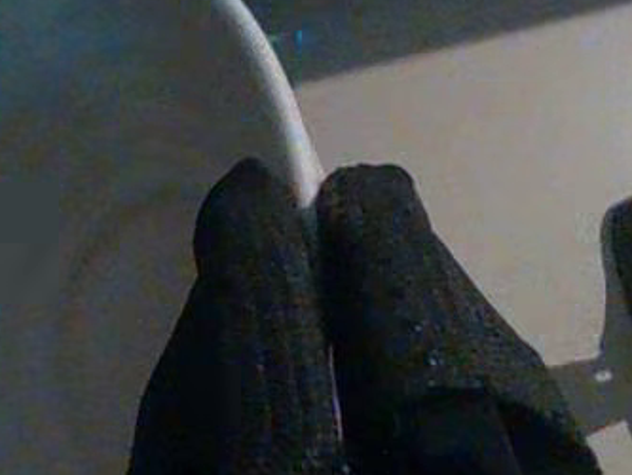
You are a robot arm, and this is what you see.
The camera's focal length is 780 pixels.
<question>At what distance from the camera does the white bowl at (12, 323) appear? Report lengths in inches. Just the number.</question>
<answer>7.3</answer>
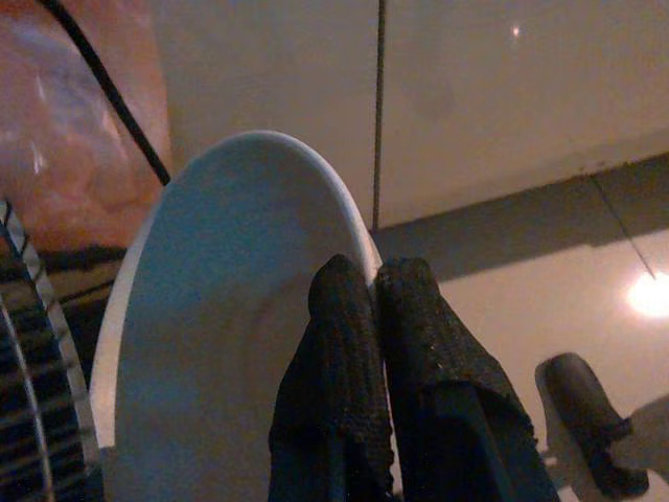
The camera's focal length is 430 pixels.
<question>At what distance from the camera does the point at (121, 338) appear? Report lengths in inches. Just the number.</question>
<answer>7.4</answer>
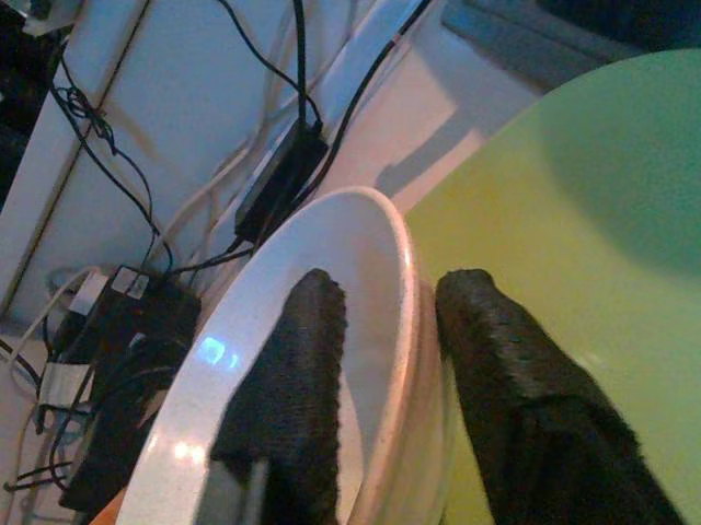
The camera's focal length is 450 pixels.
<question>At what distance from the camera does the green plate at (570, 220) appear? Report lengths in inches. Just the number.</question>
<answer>5.5</answer>
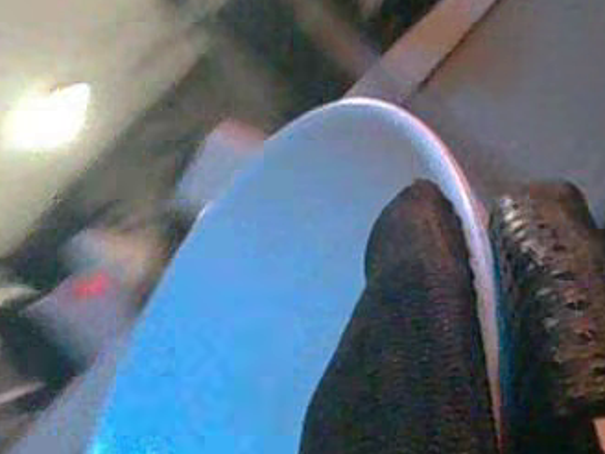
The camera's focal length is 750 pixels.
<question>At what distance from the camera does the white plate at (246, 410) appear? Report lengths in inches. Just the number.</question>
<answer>7.3</answer>
